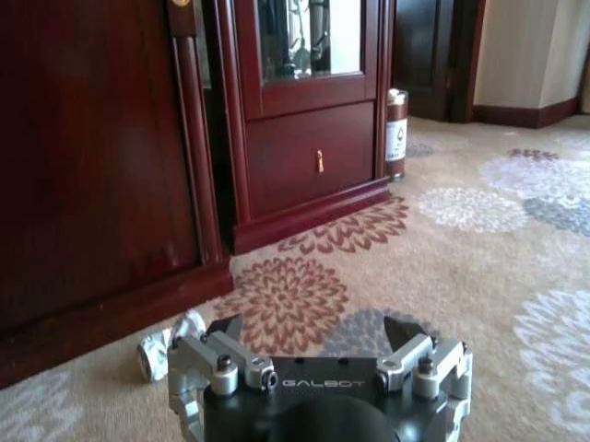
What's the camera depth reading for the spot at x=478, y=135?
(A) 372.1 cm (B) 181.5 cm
(B)
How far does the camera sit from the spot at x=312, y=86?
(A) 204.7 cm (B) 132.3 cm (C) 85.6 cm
(C)
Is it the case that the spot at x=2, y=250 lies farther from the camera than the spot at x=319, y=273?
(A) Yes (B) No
(B)
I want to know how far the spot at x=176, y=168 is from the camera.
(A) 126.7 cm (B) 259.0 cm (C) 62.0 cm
(C)
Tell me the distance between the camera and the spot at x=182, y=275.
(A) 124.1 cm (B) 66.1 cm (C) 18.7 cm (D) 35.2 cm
(B)
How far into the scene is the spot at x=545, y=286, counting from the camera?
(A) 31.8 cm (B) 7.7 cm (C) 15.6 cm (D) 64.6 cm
(D)
